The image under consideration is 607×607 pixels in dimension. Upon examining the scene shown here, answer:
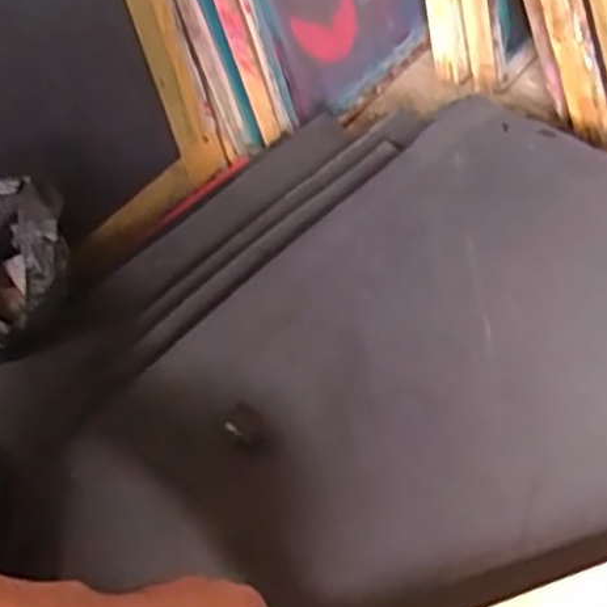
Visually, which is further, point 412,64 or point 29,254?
point 412,64

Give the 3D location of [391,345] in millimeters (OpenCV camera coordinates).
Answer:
(74, 34, 724)

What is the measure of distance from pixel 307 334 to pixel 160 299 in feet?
0.535

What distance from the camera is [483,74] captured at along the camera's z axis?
1.108 m

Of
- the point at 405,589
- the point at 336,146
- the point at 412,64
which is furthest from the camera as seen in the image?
the point at 412,64

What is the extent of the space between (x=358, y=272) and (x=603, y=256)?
222 millimetres

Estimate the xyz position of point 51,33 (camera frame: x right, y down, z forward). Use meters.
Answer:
(-0.234, -0.251, 0.774)

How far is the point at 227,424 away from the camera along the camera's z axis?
680 millimetres

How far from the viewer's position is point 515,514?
640mm

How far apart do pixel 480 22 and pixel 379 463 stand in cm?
63.5

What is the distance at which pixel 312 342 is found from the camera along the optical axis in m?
0.722

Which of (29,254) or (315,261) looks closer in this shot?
(29,254)

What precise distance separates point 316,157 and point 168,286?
22.4cm

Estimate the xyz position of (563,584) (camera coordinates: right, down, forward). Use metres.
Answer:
(0.169, 0.181, 0.579)

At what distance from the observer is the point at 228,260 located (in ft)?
2.722

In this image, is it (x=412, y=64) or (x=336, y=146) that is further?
(x=412, y=64)

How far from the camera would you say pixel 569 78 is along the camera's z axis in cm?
100.0

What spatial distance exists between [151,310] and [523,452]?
0.353m

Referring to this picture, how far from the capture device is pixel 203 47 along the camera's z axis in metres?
0.925

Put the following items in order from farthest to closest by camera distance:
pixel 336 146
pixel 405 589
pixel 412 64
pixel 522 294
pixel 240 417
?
pixel 412 64
pixel 336 146
pixel 522 294
pixel 240 417
pixel 405 589

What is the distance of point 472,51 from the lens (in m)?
1.093

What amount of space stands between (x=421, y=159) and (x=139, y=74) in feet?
0.988

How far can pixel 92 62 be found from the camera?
813 mm
